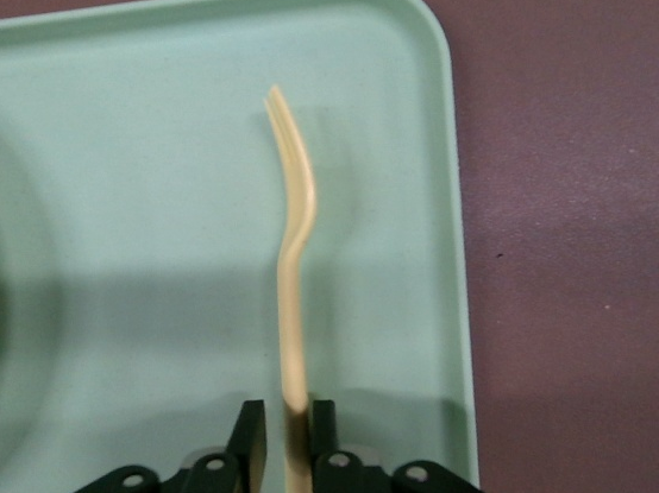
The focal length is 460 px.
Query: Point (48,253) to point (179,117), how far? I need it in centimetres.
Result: 7.4 centimeters.
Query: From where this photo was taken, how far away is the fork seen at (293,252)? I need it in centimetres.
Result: 16.1 centimeters.
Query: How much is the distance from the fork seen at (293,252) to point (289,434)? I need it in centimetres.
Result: 6.3 centimeters.
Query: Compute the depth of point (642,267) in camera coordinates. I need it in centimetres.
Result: 15.8 centimeters.
